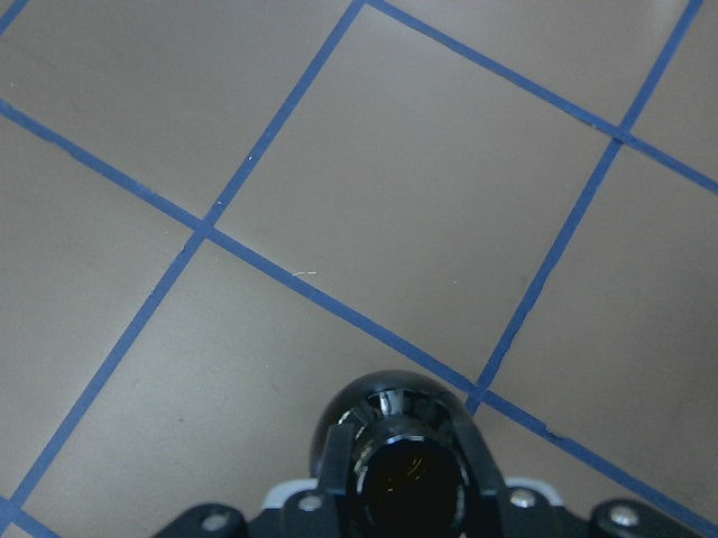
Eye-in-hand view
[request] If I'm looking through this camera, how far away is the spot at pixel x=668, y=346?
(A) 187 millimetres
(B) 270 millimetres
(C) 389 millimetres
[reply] C
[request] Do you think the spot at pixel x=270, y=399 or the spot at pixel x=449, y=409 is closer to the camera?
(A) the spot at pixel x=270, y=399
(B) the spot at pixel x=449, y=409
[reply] B
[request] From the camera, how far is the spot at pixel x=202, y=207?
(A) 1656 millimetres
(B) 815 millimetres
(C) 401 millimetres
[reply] C
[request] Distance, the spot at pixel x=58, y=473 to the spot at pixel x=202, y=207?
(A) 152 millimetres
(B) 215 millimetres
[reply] B
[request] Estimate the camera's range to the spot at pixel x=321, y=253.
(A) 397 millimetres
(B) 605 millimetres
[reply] A
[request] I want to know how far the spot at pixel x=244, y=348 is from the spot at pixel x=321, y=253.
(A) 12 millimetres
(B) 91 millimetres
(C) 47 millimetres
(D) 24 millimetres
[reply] B
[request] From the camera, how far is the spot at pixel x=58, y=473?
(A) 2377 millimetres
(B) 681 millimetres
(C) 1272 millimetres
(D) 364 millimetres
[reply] D
